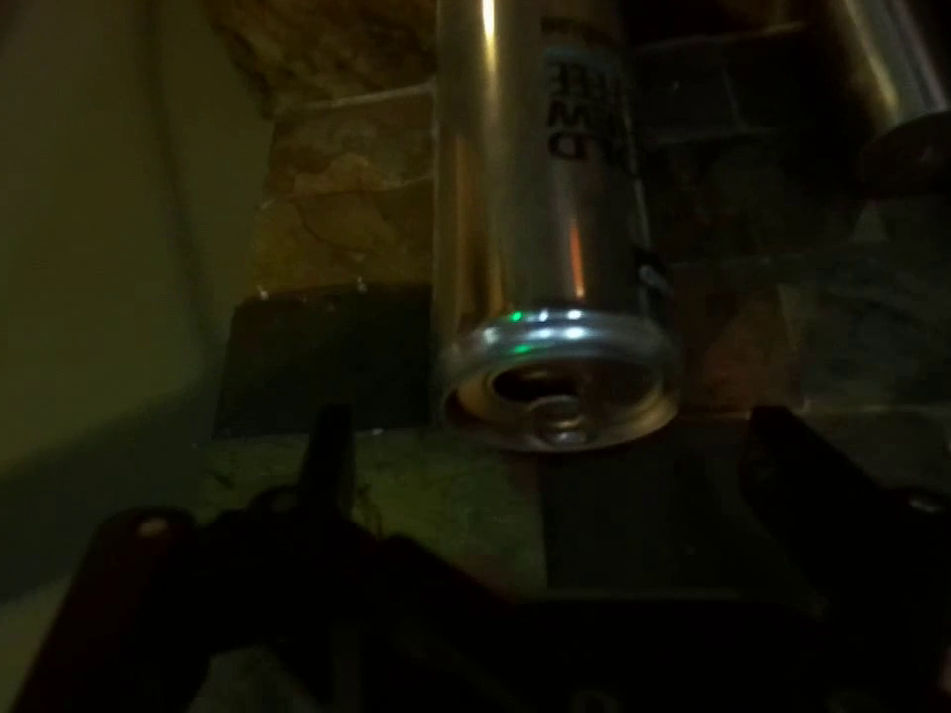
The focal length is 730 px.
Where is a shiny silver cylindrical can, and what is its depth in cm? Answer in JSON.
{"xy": [556, 345], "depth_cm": 14.8}
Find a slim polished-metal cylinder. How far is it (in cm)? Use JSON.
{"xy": [891, 60], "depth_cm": 19.9}
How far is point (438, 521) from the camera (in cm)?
19.6
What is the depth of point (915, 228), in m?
0.21
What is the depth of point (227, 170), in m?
0.30
